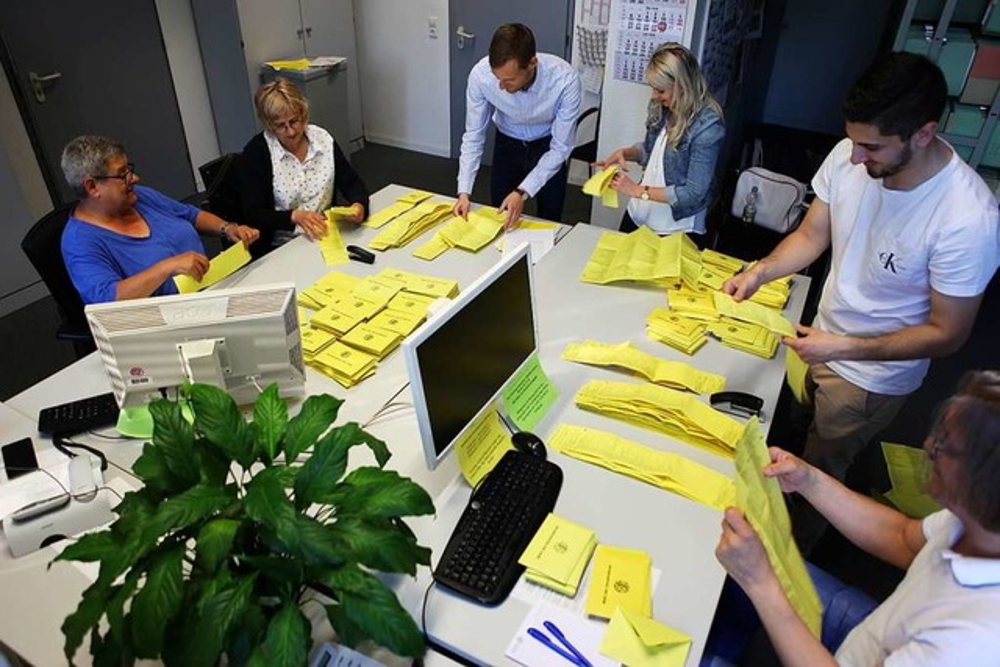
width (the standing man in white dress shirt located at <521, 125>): 45 centimetres.
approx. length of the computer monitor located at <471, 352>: 51 centimetres.
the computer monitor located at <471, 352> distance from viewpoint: 173 centimetres.
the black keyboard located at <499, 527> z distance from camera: 166 centimetres.
